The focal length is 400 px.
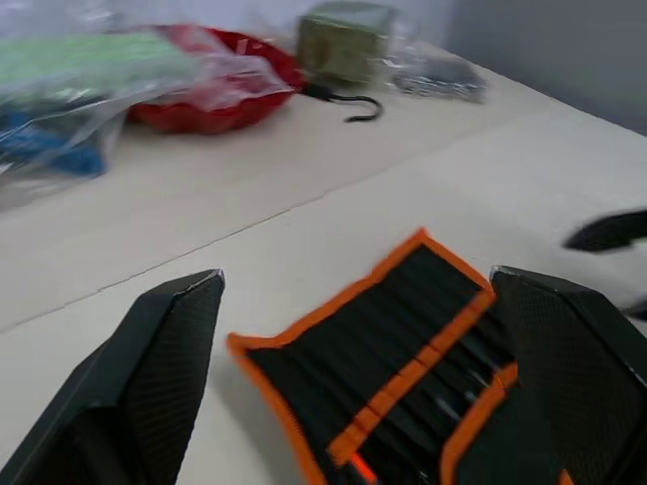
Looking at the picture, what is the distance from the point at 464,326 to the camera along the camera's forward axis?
0.817 feet

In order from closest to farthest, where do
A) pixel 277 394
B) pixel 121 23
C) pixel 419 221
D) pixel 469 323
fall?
pixel 277 394 → pixel 469 323 → pixel 419 221 → pixel 121 23

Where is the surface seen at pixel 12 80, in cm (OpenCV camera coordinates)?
(-23.1, -11.9, 29.1)

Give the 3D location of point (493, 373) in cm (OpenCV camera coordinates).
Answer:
(9.7, 7.6, 22.7)

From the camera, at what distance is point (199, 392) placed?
0.273 feet

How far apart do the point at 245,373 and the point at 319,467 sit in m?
0.064

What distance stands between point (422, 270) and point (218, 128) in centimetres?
24.6

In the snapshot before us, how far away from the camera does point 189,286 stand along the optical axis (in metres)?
0.082

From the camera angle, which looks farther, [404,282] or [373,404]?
[404,282]

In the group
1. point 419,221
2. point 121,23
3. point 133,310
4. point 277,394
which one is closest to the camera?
point 133,310

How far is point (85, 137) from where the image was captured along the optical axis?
13.05 inches

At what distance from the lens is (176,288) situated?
8.0cm

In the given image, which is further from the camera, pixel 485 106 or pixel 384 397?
pixel 485 106

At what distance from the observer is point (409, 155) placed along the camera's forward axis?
41.7 centimetres

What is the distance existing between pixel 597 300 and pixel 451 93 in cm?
56.4

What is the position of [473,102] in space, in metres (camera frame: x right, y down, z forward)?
(0.210, -0.195, 0.557)

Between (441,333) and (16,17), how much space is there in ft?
1.529

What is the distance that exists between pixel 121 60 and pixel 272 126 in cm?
15.2

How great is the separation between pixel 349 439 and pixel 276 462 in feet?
0.118

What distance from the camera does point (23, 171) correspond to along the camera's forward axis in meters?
0.296

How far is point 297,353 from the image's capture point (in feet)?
0.728

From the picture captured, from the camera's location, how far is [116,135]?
0.361m

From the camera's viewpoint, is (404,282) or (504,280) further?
(404,282)
